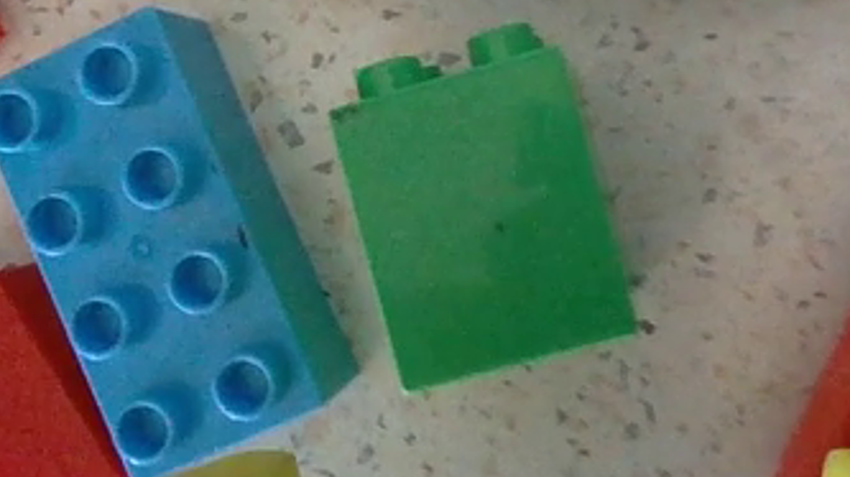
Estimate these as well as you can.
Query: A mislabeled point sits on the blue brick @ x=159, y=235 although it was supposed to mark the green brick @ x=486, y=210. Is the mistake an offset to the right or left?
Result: Left.
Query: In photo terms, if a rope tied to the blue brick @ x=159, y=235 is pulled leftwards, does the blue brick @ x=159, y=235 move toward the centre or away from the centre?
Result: Away from the centre.
